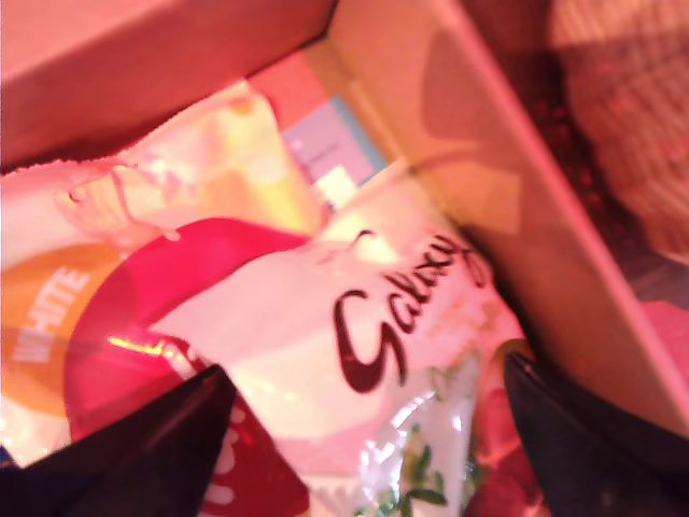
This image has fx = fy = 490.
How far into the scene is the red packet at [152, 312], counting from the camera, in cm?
11.6
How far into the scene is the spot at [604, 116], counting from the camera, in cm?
17.2
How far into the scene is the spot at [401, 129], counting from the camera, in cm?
17.3
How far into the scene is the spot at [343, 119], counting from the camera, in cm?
17.9
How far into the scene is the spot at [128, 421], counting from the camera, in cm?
9.6
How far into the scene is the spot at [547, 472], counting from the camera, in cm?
10.9
